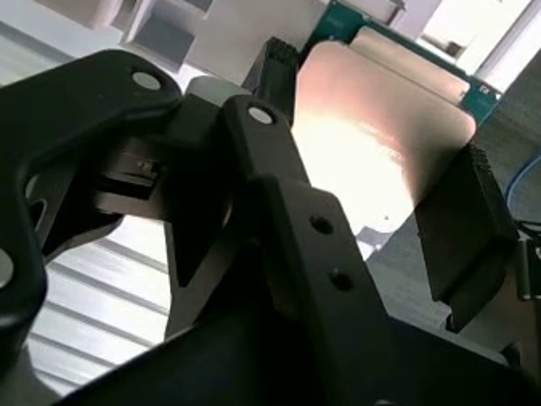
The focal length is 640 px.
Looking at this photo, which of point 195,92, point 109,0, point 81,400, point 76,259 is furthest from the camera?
point 76,259

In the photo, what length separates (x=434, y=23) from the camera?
13.52 inches

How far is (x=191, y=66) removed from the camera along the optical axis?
1.210ft

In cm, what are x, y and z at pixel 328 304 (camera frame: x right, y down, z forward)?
(0.7, 1.2, 7.6)

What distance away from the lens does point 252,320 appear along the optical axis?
0.080 metres

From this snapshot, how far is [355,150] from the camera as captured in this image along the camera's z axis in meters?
0.149

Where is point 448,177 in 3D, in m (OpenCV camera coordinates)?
(0.043, -0.006, 0.150)

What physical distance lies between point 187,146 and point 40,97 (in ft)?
0.078

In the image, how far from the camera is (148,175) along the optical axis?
107 millimetres

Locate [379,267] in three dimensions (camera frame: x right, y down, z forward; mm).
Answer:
(267, 155, 1544)

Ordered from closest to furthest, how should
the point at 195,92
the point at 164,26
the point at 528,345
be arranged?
the point at 528,345
the point at 195,92
the point at 164,26

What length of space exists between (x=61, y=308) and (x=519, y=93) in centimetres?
105.2

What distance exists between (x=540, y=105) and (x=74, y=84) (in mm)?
1317

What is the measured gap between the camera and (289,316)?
77 millimetres

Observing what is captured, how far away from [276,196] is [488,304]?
0.052 m

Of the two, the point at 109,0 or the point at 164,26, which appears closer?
the point at 109,0

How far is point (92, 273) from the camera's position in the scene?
0.471 metres

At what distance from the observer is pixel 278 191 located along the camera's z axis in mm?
90

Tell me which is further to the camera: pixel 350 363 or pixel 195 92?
pixel 195 92

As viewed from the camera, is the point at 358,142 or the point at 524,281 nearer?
the point at 524,281

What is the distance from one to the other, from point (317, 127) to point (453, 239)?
4.0cm

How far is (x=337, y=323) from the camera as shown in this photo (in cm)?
7.4

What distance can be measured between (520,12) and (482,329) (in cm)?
27.6
